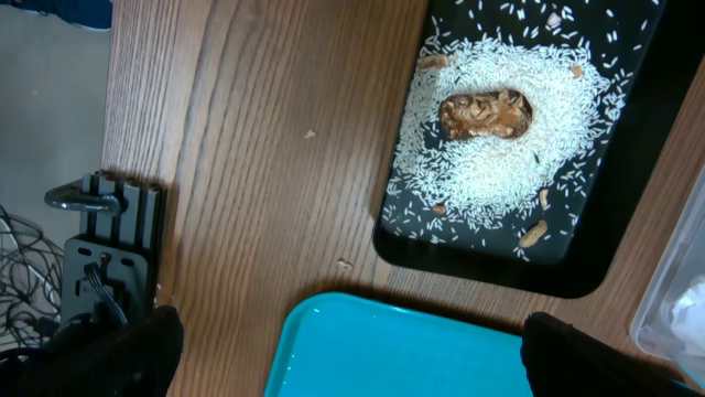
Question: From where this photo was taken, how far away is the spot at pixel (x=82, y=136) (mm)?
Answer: 1012 mm

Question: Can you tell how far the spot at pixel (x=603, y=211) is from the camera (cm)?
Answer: 29.1 cm

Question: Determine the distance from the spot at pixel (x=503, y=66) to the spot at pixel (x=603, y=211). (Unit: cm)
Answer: 14.5 cm

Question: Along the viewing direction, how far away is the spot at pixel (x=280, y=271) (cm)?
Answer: 32.3 cm

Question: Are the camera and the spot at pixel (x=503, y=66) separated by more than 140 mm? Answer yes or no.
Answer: Yes

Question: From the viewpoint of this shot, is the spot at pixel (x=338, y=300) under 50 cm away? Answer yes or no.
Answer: Yes

